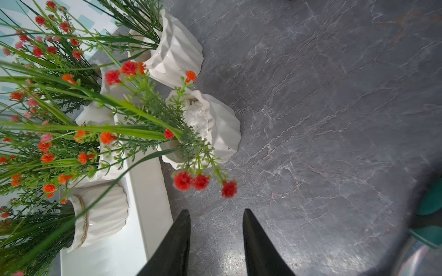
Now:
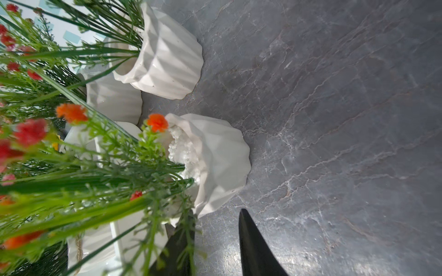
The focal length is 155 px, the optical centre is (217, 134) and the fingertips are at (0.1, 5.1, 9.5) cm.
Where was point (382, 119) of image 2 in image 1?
[327, 94]
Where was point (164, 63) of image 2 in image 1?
[175, 55]
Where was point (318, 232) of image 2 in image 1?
[289, 177]
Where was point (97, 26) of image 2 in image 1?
[128, 23]
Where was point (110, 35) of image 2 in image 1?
[137, 30]
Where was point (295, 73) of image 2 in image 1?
[273, 66]
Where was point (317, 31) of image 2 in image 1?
[287, 37]
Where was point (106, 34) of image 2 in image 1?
[134, 29]
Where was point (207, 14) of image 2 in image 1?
[207, 22]
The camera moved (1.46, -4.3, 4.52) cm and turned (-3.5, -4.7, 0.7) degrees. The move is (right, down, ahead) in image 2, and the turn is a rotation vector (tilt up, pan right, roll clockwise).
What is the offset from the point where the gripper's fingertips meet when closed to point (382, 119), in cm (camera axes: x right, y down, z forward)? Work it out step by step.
In image 1: (327, 94)
Lens distortion: small, but non-square pixels can throw off triangulation
Estimated depth ≈ 11.4 cm
Right of the camera = (x - centre x) * depth / focal length = (382 - 217) * 11.4 / 155 = 12.1 cm
Down from the camera = (y - centre y) * depth / focal length = (119 - 134) * 11.4 / 155 = -1.1 cm
Offset = (right, down, depth) - fingertips = (12.1, -1.1, 11.4) - (0.1, 5.1, 9.5) = (12.0, -6.2, 1.9) cm
Between the fingers? no
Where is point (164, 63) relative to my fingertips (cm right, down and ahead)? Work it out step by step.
In image 1: (175, 55)
Lens distortion: small
Corrected for the turn = (175, 55) rotated by (3.5, 4.7, -0.7) degrees = (186, 45)
Disparity in x = 186 - 164 = 22 px
Pixels from centre = 186 - 217 = -31 px
Depth = (focal length * move right - pixels from centre * move ahead) / disparity = (155 * 1.46 - (-31) * 4.52) / 22 = (226.3 - (-140.12)) / 22 = 366.42 / 22 = 16.7 cm
Right of the camera ≈ -5.7 cm
Down from the camera ≈ -7.1 cm
Offset = (right, down, depth) - fingertips = (-5.7, -7.1, 16.7) - (0.1, 5.1, 9.5) = (-5.8, -12.2, 7.2) cm
Between the fingers? no
